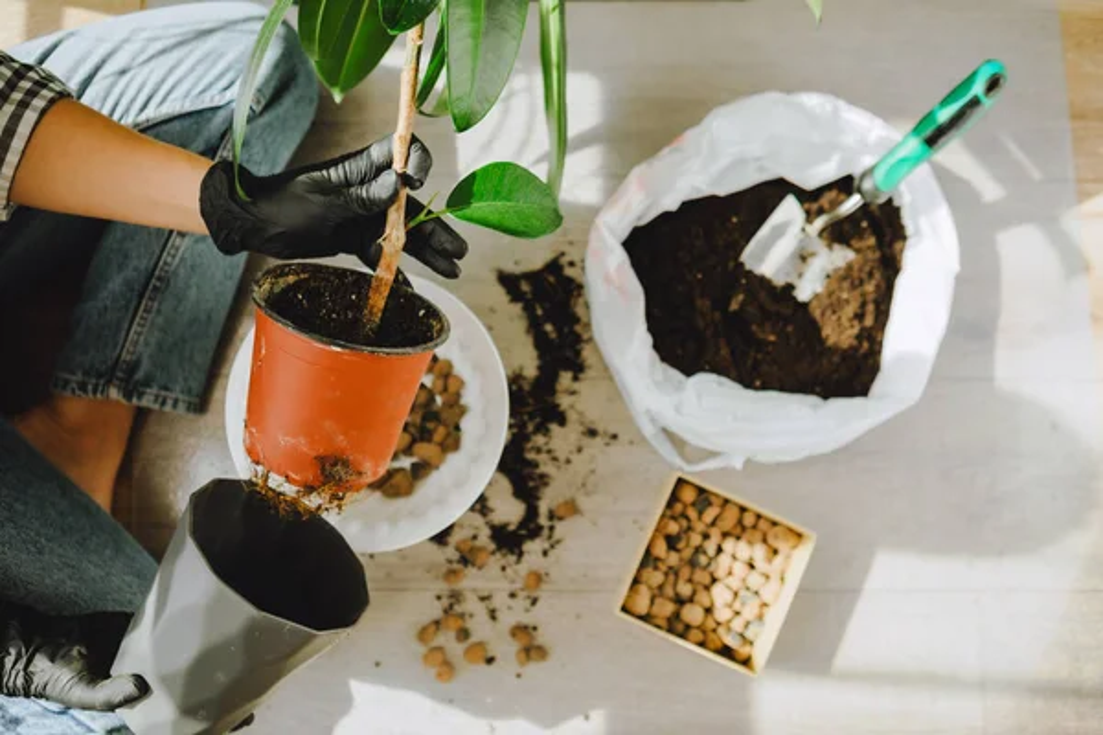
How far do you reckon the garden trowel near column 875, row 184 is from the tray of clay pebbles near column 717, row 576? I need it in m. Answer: 0.355
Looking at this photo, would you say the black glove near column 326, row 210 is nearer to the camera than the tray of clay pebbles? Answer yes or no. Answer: yes
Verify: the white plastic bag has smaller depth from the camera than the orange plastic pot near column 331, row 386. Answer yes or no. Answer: no
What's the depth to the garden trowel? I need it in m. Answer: 1.002
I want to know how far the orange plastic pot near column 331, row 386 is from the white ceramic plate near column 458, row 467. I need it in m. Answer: 0.269
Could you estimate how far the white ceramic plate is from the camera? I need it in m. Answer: 1.049
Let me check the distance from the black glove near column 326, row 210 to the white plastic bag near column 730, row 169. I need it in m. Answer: 0.377
